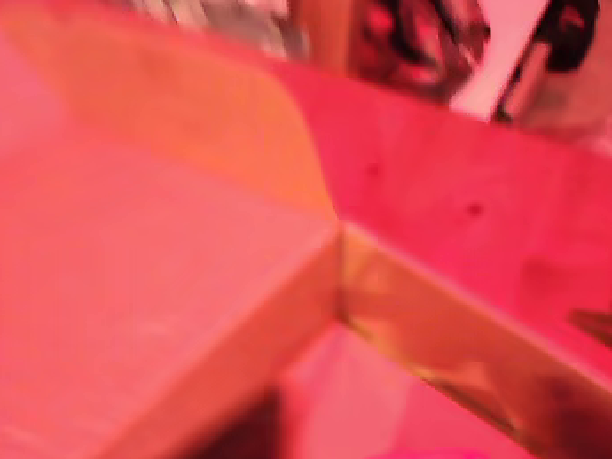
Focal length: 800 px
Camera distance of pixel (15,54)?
Pixel (15,54) sits about 0.446m away.
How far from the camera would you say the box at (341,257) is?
It's about 0.346m away.
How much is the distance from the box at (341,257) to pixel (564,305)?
Just about 0.121m.
